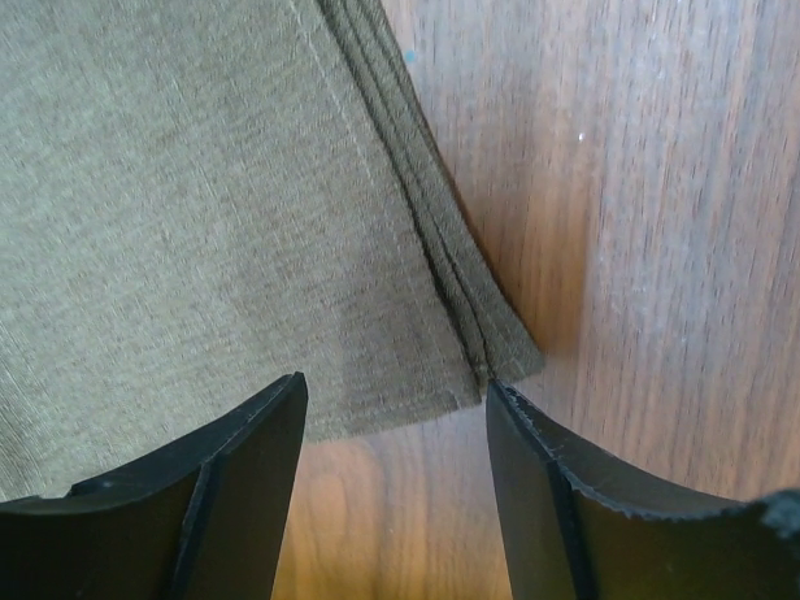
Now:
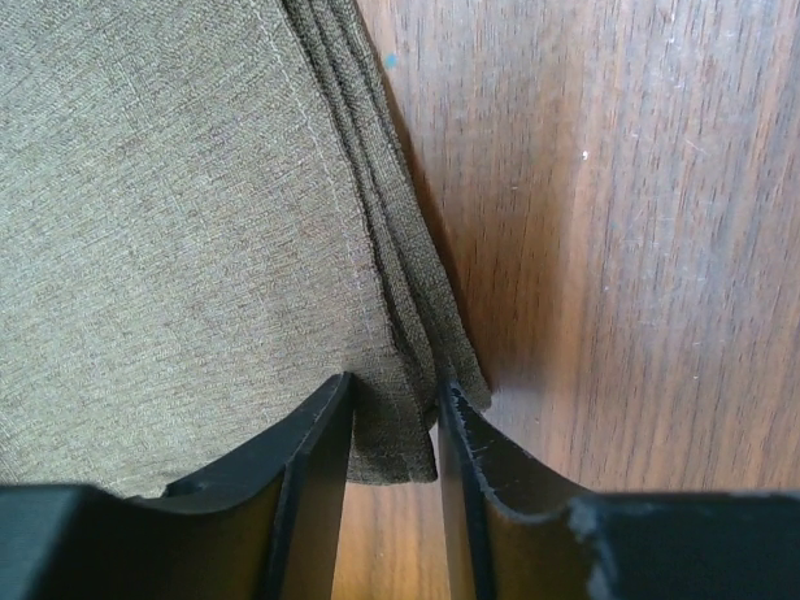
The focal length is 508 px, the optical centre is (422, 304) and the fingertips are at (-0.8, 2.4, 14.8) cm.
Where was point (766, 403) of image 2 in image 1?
[747, 362]
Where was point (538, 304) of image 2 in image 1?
[540, 274]
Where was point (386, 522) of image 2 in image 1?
[396, 495]
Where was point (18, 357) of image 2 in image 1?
[46, 343]
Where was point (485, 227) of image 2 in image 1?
[492, 204]
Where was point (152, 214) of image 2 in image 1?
[186, 201]
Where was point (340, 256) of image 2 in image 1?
[376, 226]
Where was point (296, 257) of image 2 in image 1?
[324, 234]
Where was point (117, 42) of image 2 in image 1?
[164, 44]
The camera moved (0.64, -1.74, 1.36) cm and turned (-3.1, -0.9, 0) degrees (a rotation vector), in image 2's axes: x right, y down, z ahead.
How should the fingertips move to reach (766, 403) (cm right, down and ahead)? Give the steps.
Match in image 1: (747, 362)
Lens distortion: small
Corrected for the turn = (747, 362) rotated by (3.1, 0.9, 0) degrees = (757, 335)
Shift in y = 335 - 403 = -68 px
Pixels from centre = 335 - 304 = 31 px
Depth = (focal length · move down - pixels from centre · move ahead) / shift = (508 · (-1.74) - 31 · 1.36) / (-68) = (-883.92 - 42.16) / (-68) = -926.08 / (-68) = 13.6 cm
Right of the camera ≈ 9.4 cm
Down from the camera ≈ 2.7 cm
Offset = (right, down, depth) - fingertips = (9.4, 2.7, 13.6) - (-0.8, 2.4, 14.8) = (10.2, 0.3, -1.2) cm
Is that point where the fingertips would close? no
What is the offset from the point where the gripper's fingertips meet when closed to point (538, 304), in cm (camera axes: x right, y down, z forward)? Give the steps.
Match in image 1: (540, 274)
Lens distortion: small
Corrected for the turn = (540, 274) rotated by (3.1, 0.9, 0) degrees = (549, 246)
Shift in y = 246 - 304 = -58 px
Pixels from centre = 246 - 304 = -58 px
Depth = (focal length · move down - pixels from centre · move ahead) / shift = (508 · (-1.74) - (-58) · 1.36) / (-58) = (-883.92 - (-78.88)) / (-58) = -805.04 / (-58) = 13.9 cm
Right of the camera = (x - centre x) · depth / focal length = (538 - 422) · 13.9 / 508 = 3.2 cm
Down from the camera = (y - centre y) · depth / focal length = (304 - 304) · 13.9 / 508 = 0.0 cm
Offset = (right, down, depth) - fingertips = (3.2, 0.0, 13.9) - (-0.8, 2.4, 14.8) = (4.0, -2.4, -0.9) cm
Is that point where the fingertips would close? no
